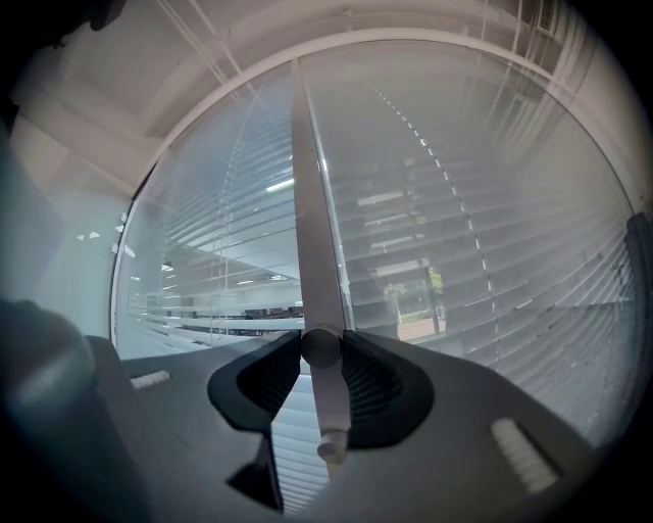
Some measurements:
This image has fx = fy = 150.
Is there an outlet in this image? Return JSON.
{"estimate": false}
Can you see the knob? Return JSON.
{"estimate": true}
